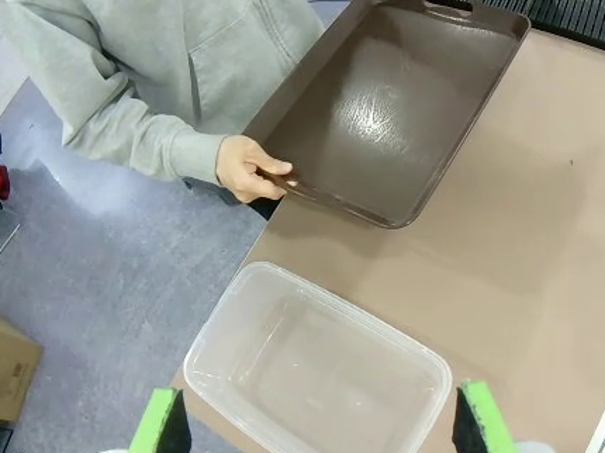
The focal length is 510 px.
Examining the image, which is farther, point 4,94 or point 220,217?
point 4,94

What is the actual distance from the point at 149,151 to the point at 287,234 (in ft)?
0.86

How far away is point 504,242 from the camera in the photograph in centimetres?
71.5

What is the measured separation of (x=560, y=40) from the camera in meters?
0.82

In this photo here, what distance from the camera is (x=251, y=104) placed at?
0.82 m

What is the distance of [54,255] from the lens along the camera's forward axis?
2180 millimetres

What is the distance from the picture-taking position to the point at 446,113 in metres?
0.66

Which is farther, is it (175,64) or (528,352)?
(175,64)

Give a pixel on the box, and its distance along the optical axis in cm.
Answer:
(321,376), 71.9 cm

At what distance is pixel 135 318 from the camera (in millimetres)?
1902

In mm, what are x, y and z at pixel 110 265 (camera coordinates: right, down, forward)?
(-812, 159, 2048)

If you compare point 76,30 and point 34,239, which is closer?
point 76,30

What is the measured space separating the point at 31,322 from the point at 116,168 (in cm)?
81.8

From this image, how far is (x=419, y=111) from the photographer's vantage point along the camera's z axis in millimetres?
680

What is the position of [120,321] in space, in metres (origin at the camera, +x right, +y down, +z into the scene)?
(-0.727, 0.374, 1.920)

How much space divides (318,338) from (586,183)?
0.48m

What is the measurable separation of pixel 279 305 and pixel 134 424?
4.213ft

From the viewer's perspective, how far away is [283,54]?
80.5 centimetres
